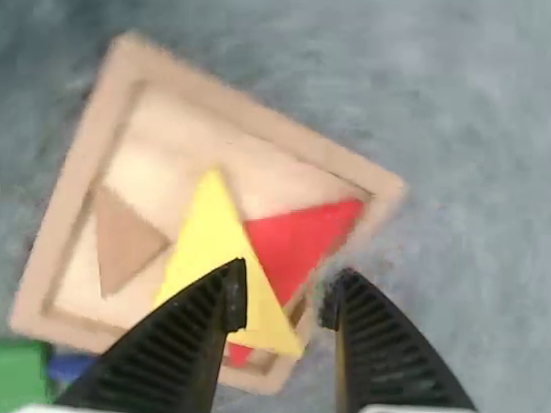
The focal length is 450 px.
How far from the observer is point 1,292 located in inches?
7.54

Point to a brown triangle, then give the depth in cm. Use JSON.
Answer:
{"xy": [125, 244], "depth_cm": 19.0}

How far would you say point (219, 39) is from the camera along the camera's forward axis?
0.557 ft

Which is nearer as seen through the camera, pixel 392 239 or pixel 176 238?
pixel 176 238

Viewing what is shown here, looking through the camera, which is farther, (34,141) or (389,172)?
(389,172)

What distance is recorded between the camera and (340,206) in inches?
7.67

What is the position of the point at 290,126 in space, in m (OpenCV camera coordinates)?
(0.006, -0.032, 0.181)

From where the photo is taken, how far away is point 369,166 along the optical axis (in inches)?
7.42

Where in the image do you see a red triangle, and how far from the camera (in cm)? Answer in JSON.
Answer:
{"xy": [300, 238], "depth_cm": 19.5}

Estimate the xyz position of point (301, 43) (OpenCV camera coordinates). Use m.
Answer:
(0.010, -0.063, 0.175)

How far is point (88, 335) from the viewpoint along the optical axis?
19.6 cm

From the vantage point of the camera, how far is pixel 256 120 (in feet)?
0.58

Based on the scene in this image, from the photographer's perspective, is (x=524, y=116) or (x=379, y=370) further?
(x=524, y=116)

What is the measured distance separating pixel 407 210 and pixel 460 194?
0.03 meters

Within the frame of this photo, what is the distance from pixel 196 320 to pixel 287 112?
0.342 ft

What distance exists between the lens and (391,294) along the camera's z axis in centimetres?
22.6

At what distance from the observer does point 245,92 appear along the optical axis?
17.9cm

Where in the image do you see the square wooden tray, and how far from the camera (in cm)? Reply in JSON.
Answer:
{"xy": [252, 122], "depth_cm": 17.8}

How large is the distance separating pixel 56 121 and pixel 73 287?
0.07 meters

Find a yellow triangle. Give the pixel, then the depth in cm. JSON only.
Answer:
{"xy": [209, 234], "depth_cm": 18.6}

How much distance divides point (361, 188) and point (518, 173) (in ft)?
0.26
